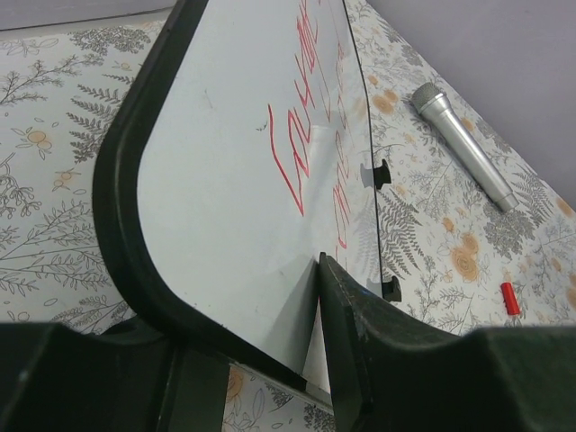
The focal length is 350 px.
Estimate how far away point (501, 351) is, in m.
0.032
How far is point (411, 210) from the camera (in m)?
0.448
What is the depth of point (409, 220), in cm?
43.6
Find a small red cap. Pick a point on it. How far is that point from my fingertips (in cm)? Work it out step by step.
Where the fingertips would meet: pixel (277, 262), depth ≈ 14.9 cm
Small red cap: pixel (513, 310), depth ≈ 42.6 cm
Forward = object depth - fingertip depth = 42.6 - 14.9 = 27.7 cm
Right of the fingertips ≈ 28.5 cm
Down from the fingertips ≈ 9.3 cm
Distance = √(forward² + right² + down²) = √(27.7² + 28.5² + 9.3²) = 40.8 cm
